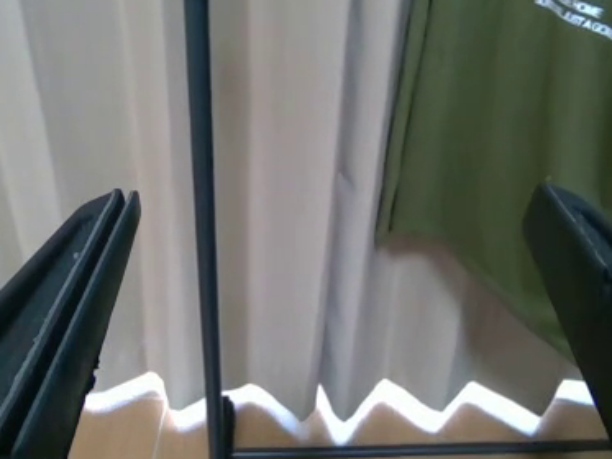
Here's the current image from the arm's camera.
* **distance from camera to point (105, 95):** 70.2cm
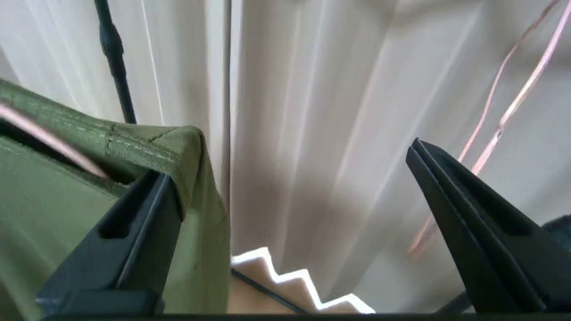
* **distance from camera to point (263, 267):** 107.1cm
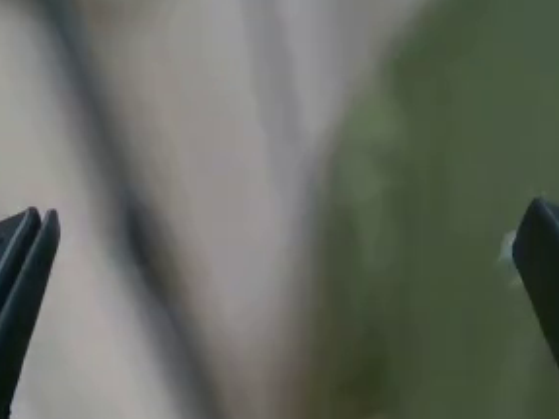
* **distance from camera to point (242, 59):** 61.4cm
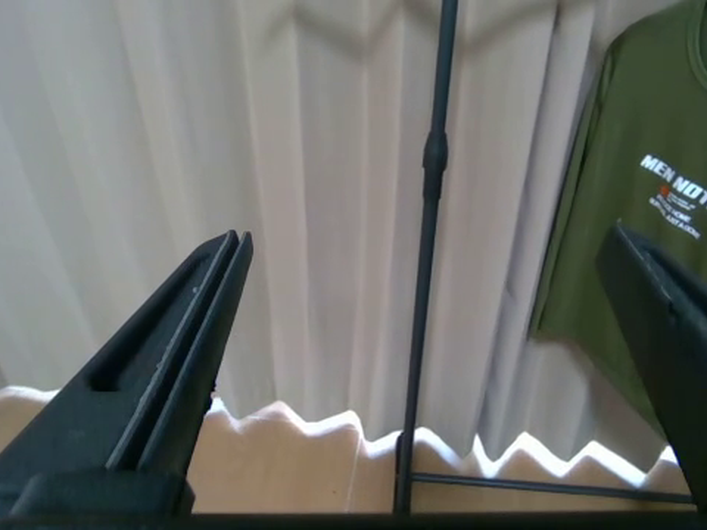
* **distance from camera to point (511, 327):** 95.9cm
